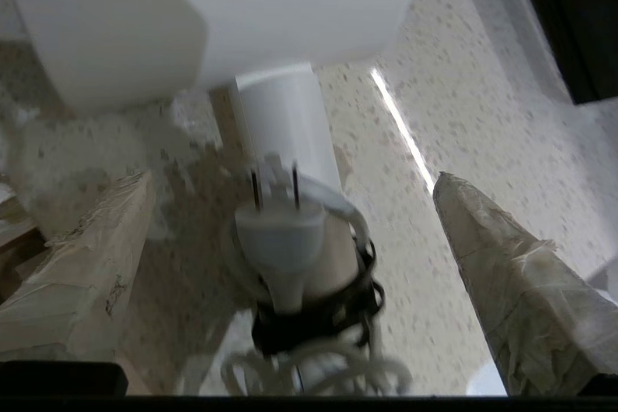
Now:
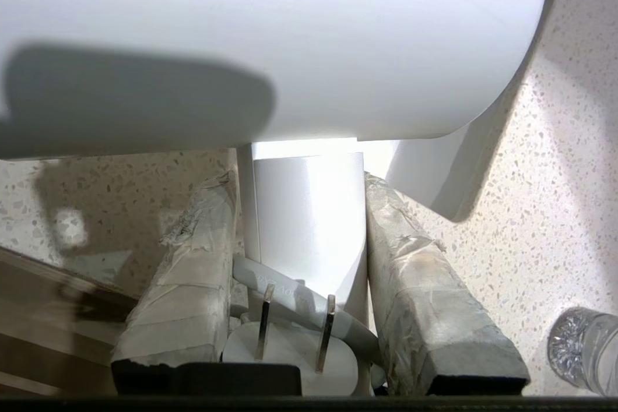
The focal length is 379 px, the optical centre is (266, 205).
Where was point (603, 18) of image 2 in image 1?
out of view
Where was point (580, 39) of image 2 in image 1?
out of view
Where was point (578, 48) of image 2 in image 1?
out of view
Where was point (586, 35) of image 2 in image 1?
out of view
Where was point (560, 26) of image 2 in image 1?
out of view
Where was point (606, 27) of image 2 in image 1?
out of view
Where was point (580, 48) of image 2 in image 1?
out of view
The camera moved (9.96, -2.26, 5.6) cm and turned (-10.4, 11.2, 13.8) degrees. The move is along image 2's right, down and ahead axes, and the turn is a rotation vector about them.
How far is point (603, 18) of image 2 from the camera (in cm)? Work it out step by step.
Same point in image 1: out of view, so can't triangulate
Estimated depth ≈ 34.9 cm
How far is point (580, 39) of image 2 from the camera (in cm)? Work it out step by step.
Same point in image 1: out of view, so can't triangulate
Estimated depth ≈ 34.0 cm
